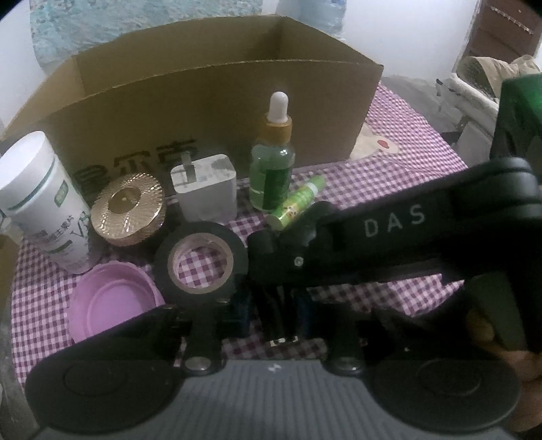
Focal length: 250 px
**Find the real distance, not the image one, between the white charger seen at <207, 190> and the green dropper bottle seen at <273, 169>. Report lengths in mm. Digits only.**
47

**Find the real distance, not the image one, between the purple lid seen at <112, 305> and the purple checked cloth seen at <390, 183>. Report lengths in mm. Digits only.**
278

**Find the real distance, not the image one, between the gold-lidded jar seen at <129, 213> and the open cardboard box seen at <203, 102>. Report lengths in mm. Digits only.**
87

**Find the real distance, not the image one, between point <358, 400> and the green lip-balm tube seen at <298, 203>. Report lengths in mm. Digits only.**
165

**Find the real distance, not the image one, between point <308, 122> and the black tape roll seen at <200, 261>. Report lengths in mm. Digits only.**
138

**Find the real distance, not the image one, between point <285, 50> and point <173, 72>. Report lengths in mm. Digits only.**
248

